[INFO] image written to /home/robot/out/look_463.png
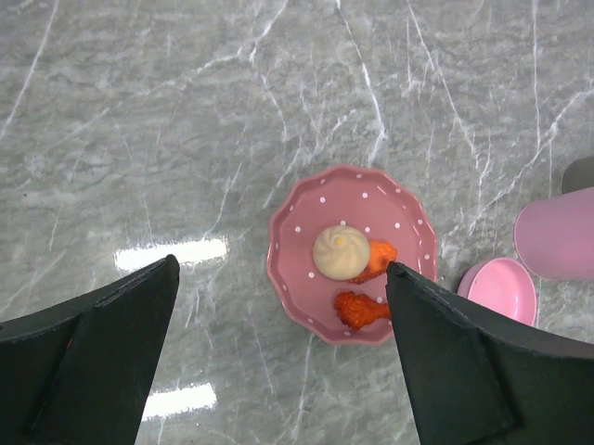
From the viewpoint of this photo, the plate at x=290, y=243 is 39.5cm away.
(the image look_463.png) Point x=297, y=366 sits 38.6cm from the camera.
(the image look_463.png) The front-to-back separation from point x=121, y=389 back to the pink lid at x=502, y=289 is 33.9cm.
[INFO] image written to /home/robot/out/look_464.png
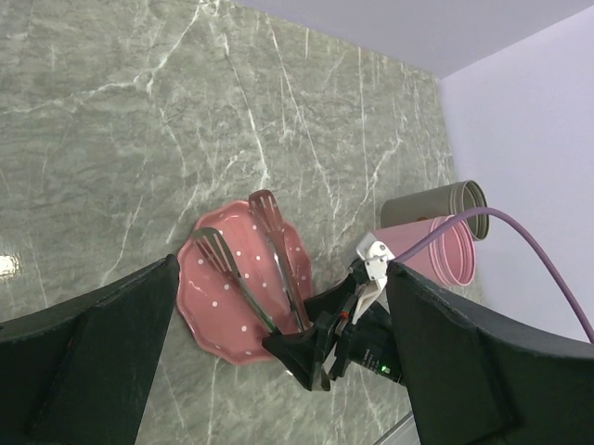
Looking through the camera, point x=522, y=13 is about 74.5cm away.
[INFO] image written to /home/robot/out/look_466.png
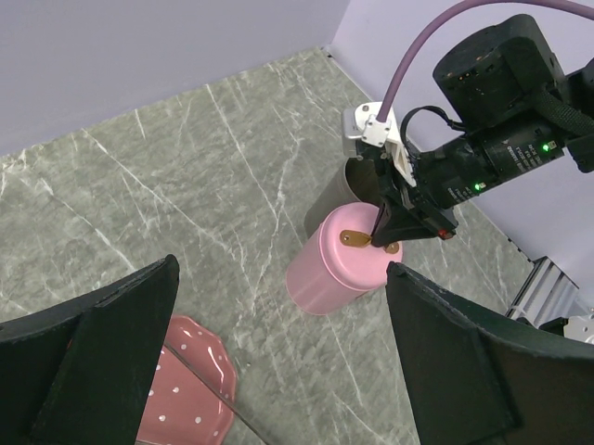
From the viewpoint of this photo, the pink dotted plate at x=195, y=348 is 47.0cm away.
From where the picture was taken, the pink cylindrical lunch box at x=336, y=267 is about 42.5cm away.
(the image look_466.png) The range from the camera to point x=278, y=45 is 77.2cm.
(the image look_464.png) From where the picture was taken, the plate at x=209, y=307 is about 41.5cm away.
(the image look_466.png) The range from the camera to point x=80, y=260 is 48.3cm.
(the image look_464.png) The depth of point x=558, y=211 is 83.8cm.
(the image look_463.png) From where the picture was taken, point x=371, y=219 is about 41.8cm away.
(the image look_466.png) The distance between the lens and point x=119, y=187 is 54.7cm.
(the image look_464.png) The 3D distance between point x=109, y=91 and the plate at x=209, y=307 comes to 26.1cm.
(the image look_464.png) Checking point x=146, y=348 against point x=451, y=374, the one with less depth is point x=451, y=374.
